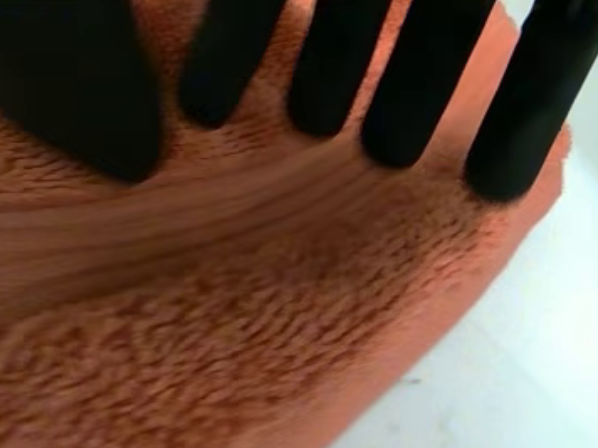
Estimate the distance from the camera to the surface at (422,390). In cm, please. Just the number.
14.6

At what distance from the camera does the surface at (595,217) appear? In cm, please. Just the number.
25.0

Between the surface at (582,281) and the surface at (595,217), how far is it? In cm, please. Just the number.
4.6

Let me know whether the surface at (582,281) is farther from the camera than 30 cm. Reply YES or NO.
NO

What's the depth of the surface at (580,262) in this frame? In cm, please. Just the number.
22.1

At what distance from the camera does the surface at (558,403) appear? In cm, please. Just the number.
16.9

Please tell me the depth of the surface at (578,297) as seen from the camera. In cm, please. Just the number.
20.7

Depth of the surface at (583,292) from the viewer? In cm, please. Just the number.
21.1

